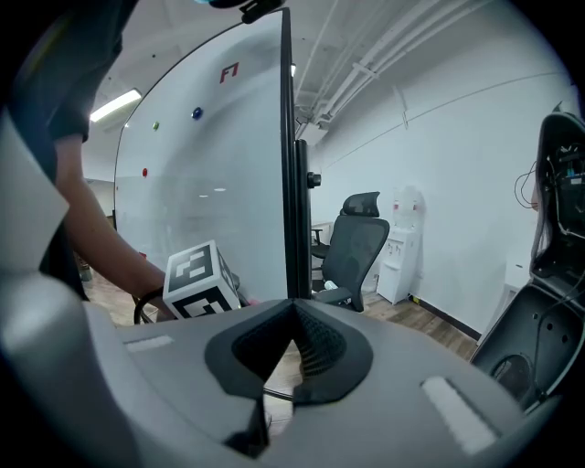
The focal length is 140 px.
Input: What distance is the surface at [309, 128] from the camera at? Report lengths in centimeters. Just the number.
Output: 282.4
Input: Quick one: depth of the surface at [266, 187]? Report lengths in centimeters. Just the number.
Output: 21.3
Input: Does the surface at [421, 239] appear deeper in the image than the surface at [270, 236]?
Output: yes
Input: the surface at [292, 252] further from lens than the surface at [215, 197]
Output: no
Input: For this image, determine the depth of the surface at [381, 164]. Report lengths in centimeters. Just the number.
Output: 165.6
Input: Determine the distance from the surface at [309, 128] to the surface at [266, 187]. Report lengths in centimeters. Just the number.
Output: 352.2
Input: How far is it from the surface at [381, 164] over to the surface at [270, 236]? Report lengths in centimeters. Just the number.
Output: 213.2
